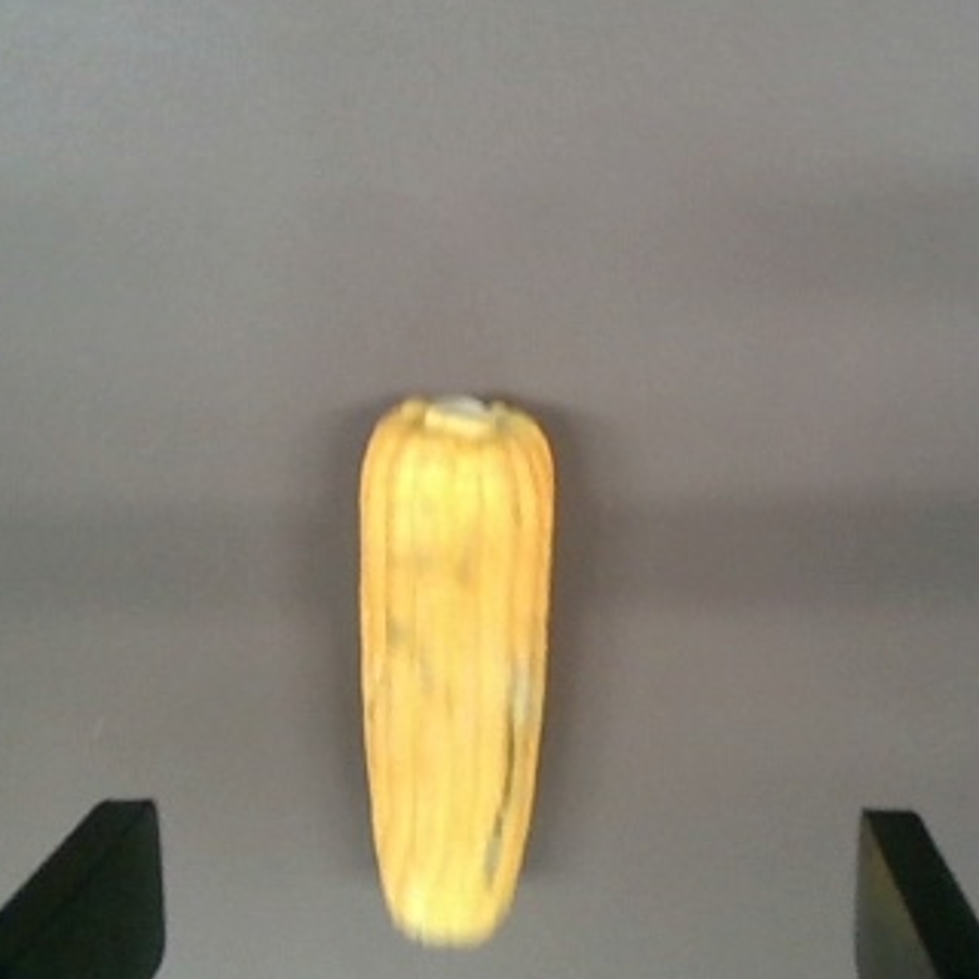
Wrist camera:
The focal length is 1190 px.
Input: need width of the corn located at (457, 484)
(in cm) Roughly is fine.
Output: 5 centimeters.
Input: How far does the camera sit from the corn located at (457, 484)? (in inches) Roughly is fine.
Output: 11 inches.
